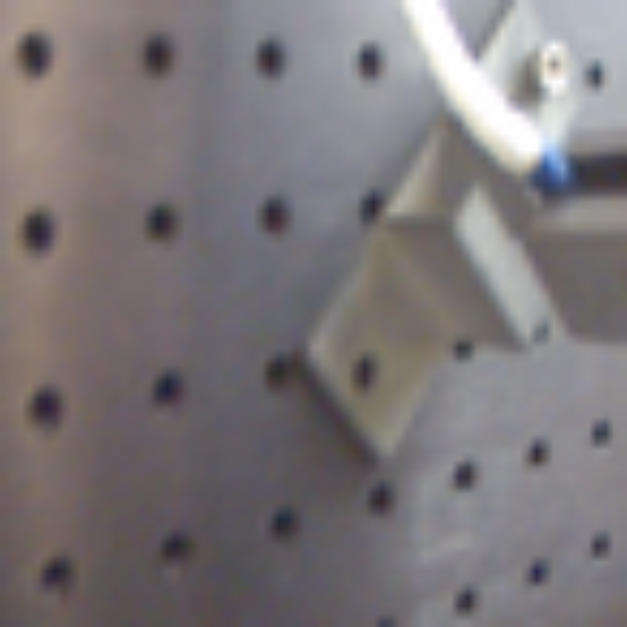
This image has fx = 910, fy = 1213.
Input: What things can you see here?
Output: Panels with holes, an angular bracket-like piece, a cable and a screw
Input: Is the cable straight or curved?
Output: Slightly curved
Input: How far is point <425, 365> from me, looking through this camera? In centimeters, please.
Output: about 21.2 centimeters
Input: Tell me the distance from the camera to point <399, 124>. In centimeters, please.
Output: about 20.7 centimeters
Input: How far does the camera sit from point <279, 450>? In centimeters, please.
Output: about 19.6 centimeters
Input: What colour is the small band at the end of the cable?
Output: Blue
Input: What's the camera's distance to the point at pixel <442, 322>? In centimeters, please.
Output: about 21.2 centimeters
